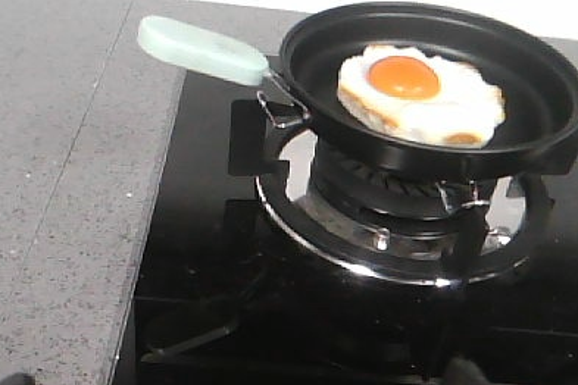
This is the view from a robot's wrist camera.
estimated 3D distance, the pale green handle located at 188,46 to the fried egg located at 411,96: 129 mm
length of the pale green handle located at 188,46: 63 mm
